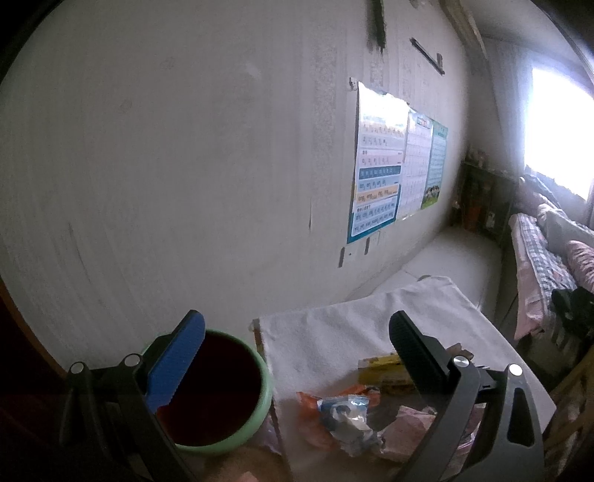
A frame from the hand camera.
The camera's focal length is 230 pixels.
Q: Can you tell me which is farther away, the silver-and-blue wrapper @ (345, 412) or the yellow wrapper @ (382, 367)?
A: the yellow wrapper
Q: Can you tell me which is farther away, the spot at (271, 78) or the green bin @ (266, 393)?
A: the spot at (271, 78)
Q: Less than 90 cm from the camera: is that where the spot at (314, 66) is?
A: yep
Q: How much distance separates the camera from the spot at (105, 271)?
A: 32.7 cm
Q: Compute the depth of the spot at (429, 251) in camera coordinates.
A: 154.7 cm
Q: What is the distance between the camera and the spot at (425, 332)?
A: 40.0 cm
